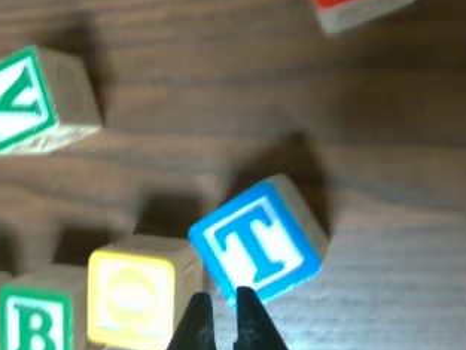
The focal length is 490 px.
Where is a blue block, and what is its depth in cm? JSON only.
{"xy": [259, 252], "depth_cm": 13.9}
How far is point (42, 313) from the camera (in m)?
0.163
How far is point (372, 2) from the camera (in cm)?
13.9
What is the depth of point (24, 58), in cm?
16.4
